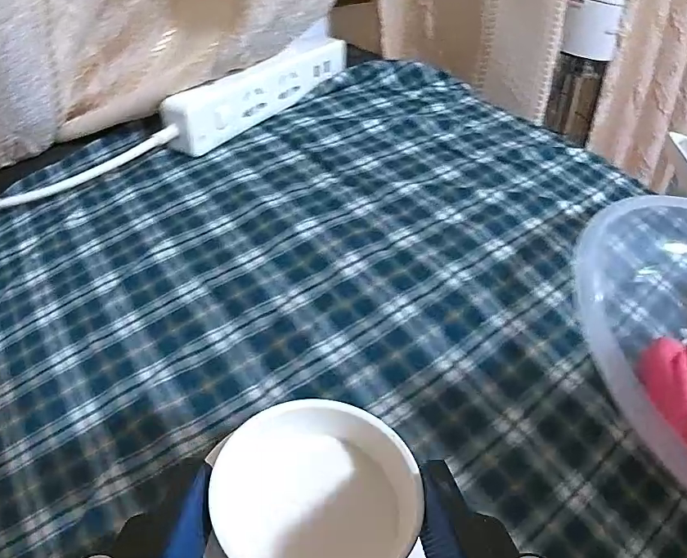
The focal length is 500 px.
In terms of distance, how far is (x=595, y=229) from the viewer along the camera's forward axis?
0.245m

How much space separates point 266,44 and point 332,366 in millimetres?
260

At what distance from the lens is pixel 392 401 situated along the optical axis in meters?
0.208

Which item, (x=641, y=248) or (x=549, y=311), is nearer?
(x=549, y=311)

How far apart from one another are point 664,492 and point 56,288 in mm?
330

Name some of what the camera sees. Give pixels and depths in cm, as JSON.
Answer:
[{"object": "small white bowl", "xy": [313, 512], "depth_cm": 10.5}, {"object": "white power strip", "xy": [253, 104], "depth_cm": 38.3}]

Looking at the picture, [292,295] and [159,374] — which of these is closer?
[159,374]

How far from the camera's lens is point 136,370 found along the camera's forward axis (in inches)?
8.63

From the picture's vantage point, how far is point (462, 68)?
548 mm

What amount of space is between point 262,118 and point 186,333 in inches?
8.99

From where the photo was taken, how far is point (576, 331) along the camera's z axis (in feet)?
0.781

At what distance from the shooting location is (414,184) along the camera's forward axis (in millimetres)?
328

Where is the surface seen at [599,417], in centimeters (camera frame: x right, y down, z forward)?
(11.6, 5.8, 20.0)

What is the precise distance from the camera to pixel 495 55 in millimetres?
517

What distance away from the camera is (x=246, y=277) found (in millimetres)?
264

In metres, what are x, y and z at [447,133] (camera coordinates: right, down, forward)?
(0.082, -0.116, 0.381)

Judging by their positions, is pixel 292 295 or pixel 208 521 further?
pixel 292 295

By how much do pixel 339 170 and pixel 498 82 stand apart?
0.311m
